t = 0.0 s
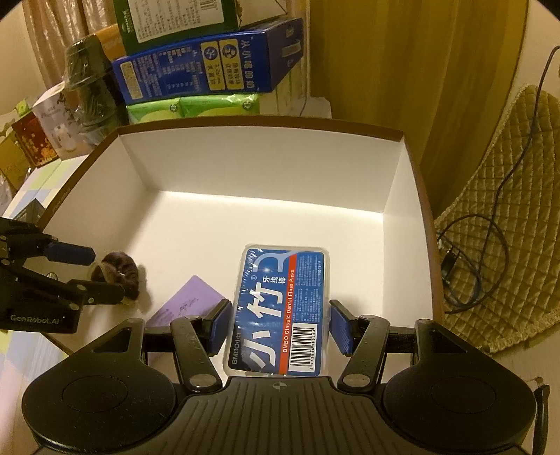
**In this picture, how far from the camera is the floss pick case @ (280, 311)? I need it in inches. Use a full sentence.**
From the lens, the floss pick case @ (280, 311) is about 4.9 inches away.

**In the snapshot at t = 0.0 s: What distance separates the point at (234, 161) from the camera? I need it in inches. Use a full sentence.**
Seen from the camera, the point at (234, 161) lies at a depth of 11.0 inches.

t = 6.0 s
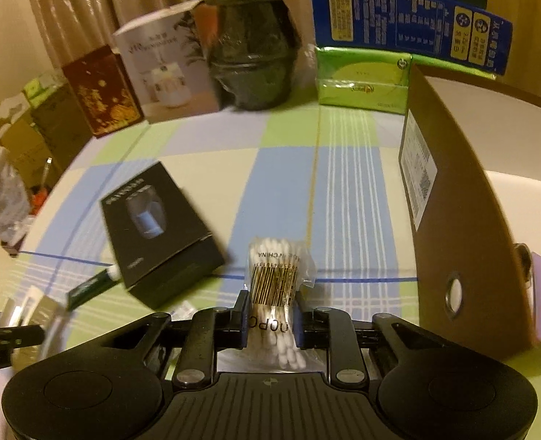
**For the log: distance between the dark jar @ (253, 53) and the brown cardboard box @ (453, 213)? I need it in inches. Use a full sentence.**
Measured point to point, the dark jar @ (253, 53) and the brown cardboard box @ (453, 213) are 12.0 inches apart.

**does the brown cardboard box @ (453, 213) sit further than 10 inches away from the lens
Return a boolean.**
false

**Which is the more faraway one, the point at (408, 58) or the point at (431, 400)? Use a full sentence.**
Looking at the point at (408, 58) and the point at (431, 400), the one further back is the point at (408, 58).

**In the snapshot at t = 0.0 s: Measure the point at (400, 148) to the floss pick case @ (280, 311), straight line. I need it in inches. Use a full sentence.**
Measured point to point, the point at (400, 148) and the floss pick case @ (280, 311) are 7.6 inches apart.

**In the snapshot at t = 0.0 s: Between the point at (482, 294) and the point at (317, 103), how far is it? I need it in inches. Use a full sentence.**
A string stretched from the point at (317, 103) to the point at (482, 294) would measure 21.7 inches.

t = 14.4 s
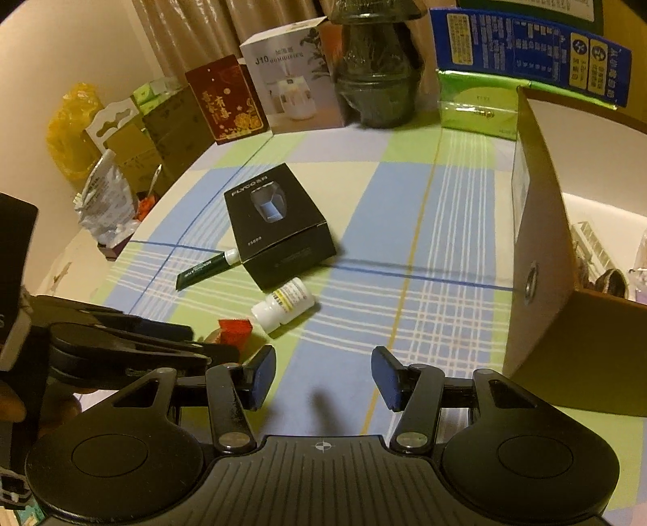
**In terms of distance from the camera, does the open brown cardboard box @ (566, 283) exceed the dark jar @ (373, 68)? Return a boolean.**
false

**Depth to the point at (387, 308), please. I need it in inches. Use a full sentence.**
In camera coordinates, the point at (387, 308) has a depth of 9.1 inches.

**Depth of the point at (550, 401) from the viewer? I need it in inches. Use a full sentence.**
The range from the camera to the point at (550, 401) is 5.7 inches.

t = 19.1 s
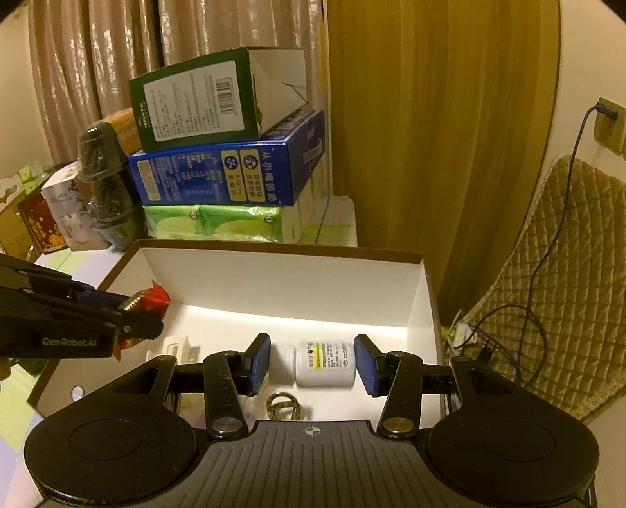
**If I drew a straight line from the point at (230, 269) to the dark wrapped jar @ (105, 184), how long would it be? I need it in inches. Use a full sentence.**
The segment joining the point at (230, 269) and the dark wrapped jar @ (105, 184) has a length of 12.7 inches.

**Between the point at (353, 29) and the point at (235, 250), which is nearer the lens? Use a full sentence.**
For the point at (235, 250) versus the point at (353, 29), closer to the camera is the point at (235, 250).

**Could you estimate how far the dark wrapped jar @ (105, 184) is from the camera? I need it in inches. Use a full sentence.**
Looking through the camera, the dark wrapped jar @ (105, 184) is about 16.0 inches away.

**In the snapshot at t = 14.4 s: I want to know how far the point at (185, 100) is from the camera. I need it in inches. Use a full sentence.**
The estimated depth of the point at (185, 100) from the camera is 40.6 inches.

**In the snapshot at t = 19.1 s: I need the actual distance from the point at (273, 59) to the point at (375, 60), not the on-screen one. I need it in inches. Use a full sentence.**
The distance separating the point at (273, 59) and the point at (375, 60) is roughly 7.8 inches.

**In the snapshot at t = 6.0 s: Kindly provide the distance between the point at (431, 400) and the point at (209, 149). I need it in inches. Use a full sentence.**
The vector from the point at (431, 400) to the point at (209, 149) has a length of 13.6 inches.

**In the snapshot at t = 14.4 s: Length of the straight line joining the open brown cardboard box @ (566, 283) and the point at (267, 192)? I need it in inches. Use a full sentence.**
Measured point to point, the open brown cardboard box @ (566, 283) and the point at (267, 192) are 10.6 inches apart.

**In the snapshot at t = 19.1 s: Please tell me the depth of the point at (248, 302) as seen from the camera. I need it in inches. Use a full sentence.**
In camera coordinates, the point at (248, 302) has a depth of 14.0 inches.

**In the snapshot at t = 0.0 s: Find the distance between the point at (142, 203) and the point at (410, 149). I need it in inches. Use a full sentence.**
The distance separating the point at (142, 203) and the point at (410, 149) is roughly 13.5 inches.

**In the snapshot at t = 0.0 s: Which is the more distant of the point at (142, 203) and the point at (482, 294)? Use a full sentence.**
Comparing the point at (142, 203) with the point at (482, 294), the object at greater depth is the point at (482, 294).

